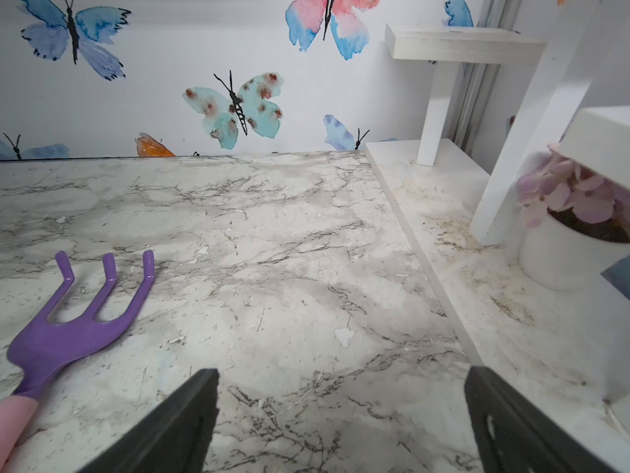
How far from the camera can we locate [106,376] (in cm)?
19.3

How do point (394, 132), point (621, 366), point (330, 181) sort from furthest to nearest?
point (394, 132)
point (330, 181)
point (621, 366)

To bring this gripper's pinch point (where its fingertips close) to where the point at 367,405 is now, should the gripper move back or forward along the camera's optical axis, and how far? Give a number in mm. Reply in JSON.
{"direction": "forward", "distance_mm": 77}

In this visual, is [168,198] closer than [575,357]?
No

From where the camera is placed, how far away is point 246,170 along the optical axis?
40.8 centimetres

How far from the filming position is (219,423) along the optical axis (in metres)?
0.17

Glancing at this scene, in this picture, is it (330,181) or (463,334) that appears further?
(330,181)

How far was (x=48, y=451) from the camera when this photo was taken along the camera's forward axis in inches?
6.44

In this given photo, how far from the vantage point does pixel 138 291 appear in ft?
0.78

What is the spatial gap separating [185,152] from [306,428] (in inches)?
17.87

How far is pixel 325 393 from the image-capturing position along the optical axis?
0.18 meters

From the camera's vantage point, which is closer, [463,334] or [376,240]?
[463,334]

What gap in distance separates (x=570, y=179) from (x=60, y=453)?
1.219 feet

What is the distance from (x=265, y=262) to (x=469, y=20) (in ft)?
1.39

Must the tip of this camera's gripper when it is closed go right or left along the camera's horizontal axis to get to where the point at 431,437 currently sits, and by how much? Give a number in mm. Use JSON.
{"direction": "right", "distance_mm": 63}

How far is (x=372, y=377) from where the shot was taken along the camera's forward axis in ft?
0.61

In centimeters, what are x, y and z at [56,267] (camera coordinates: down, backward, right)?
(2.7, -26.7, -24.0)

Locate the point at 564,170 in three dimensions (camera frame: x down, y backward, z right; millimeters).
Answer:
(-46, -185, 190)

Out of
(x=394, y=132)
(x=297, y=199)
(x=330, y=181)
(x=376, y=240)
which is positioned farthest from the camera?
(x=394, y=132)

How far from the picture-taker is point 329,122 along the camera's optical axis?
450mm

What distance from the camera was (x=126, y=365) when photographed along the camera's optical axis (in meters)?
0.20

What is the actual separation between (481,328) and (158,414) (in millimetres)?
213

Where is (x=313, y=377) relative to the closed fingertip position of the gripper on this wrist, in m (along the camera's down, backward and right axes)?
(0.042, -0.091, -0.009)

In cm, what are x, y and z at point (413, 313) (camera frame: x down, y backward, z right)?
(6.1, -22.1, 8.5)

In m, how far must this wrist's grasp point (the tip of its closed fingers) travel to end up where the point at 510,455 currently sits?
0.05

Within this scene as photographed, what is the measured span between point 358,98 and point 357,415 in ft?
1.35

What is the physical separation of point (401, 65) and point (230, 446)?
46.8 centimetres
